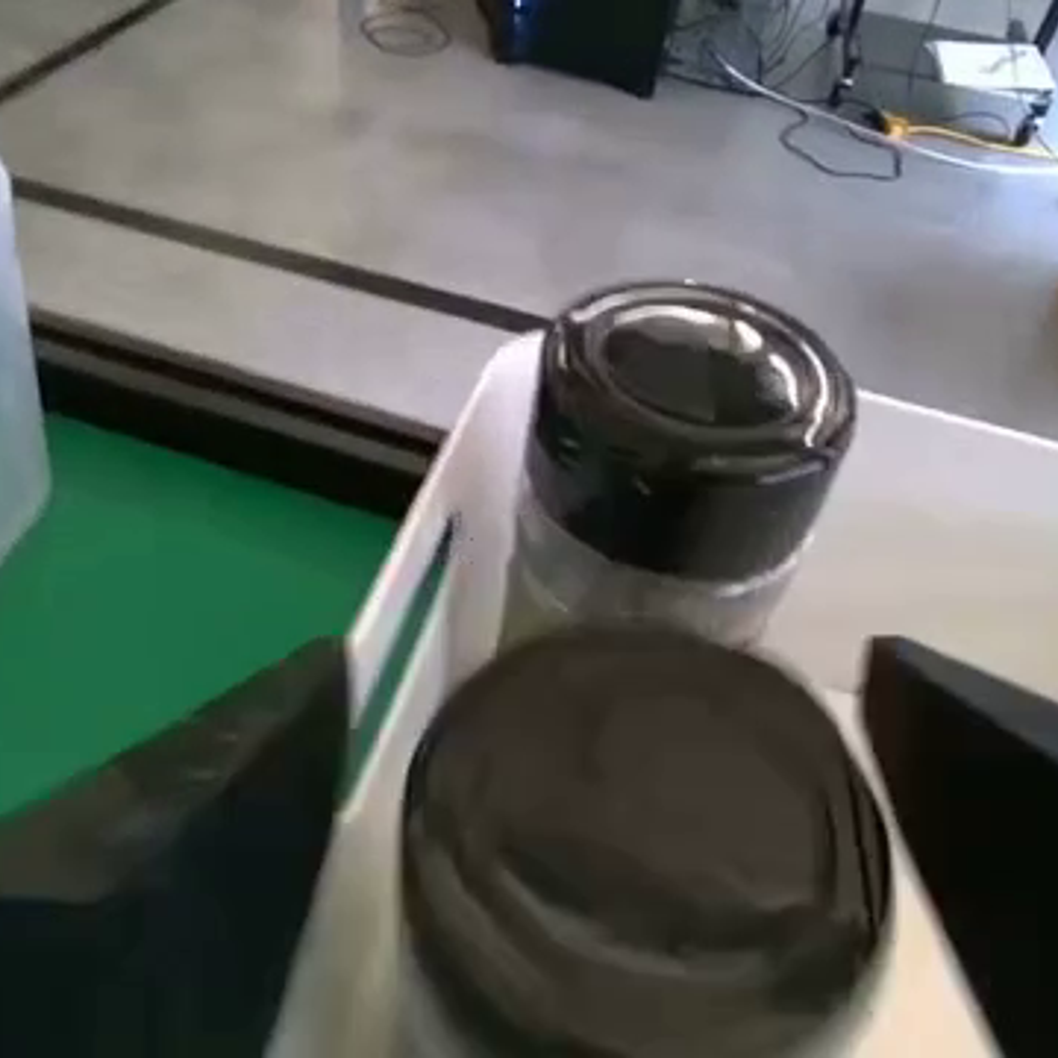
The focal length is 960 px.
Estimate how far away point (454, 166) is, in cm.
209.3
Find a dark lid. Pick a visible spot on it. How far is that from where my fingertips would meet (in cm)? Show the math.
Where the fingertips would meet: pixel (609, 693), depth ≈ 10.9 cm
Dark lid: pixel (692, 407), depth ≈ 14.0 cm
Ahead = object depth − fingertip depth = 14.0 − 10.9 = 3.1 cm
Right of the fingertips ≈ 1.5 cm
Down from the fingertips ≈ -3.6 cm
Distance = √(ahead² + right² + down²) = √(3.1² + 1.5² + (-3.6)²) = 5.0 cm
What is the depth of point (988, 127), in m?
2.49
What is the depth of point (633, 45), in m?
2.43
